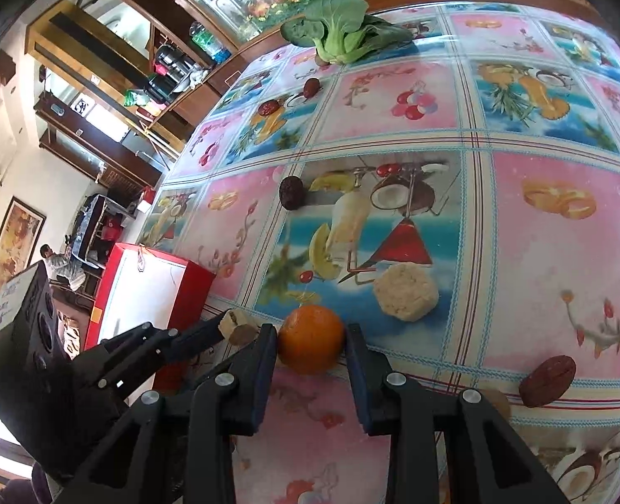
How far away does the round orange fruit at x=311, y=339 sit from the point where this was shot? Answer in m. 0.11
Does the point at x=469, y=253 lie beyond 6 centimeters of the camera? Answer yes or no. Yes.
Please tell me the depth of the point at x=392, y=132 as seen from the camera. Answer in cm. 17
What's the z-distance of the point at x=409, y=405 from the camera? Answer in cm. 6
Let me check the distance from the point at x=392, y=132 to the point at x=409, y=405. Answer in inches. 7
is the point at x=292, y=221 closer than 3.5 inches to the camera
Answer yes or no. No.
